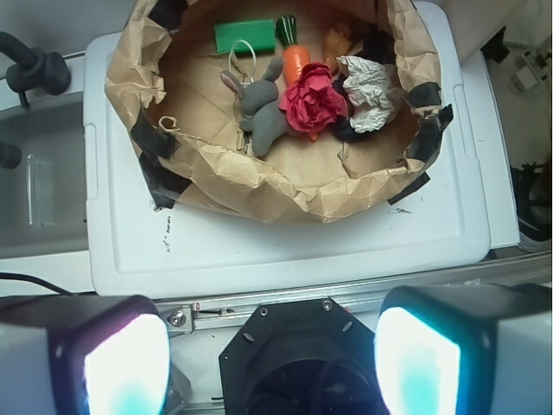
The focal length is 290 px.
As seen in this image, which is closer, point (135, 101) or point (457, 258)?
point (135, 101)

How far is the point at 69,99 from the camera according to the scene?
31.0 cm

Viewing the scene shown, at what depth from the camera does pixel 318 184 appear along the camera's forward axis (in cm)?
29.2

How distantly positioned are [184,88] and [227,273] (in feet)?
0.66

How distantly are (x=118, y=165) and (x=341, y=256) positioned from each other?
0.25 meters

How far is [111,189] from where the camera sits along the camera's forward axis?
0.971ft

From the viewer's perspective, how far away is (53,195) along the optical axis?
0.30 metres

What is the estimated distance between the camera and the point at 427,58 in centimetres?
19.1

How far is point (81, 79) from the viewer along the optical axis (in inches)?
12.26

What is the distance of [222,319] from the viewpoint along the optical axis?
0.28m

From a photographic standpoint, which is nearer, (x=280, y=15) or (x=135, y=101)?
(x=135, y=101)

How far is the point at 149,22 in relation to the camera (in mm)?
211

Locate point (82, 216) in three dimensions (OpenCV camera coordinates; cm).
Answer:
(-19.3, 0.5, 29.7)

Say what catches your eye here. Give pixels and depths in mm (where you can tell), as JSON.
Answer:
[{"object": "brown paper nest", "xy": [285, 185]}, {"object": "white paper wad", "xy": [369, 86], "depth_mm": 255}, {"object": "green block", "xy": [244, 35], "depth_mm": 290}, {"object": "white lid", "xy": [258, 250], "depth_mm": 286}, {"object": "red paper", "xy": [313, 100], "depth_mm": 241}, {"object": "orange carrot", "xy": [295, 59], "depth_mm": 281}]

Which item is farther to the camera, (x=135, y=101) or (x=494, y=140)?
(x=494, y=140)

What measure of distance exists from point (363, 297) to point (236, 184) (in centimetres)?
17.9

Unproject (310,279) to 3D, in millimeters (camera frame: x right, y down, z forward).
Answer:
(47, 67, 281)

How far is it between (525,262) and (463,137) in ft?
0.49
